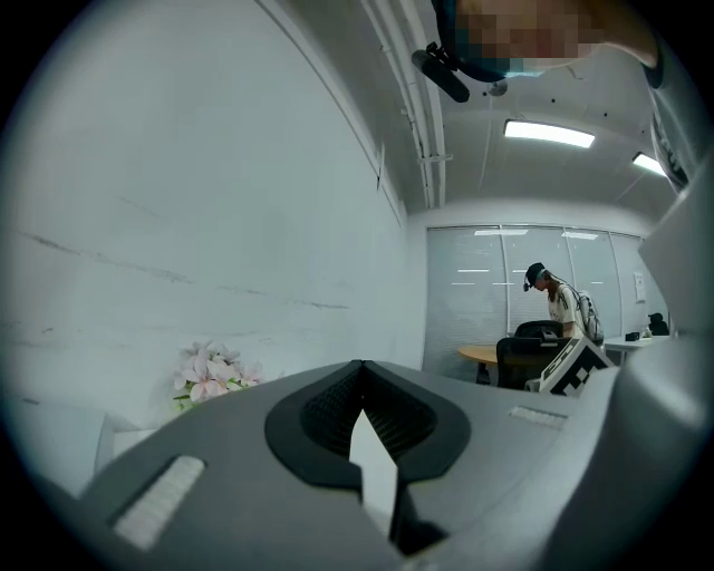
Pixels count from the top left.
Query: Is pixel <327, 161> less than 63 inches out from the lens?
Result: yes
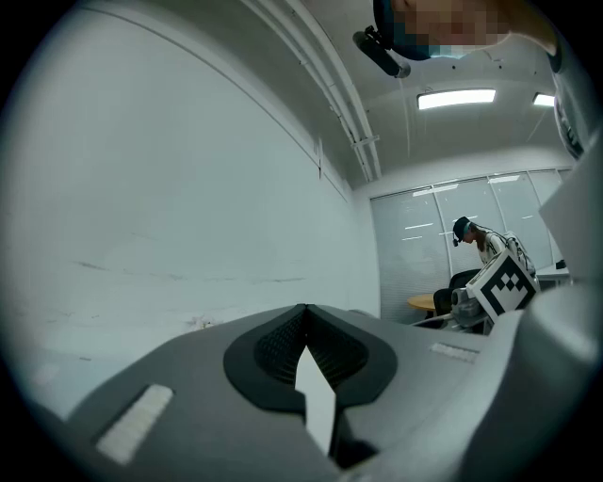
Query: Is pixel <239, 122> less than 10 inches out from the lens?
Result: no
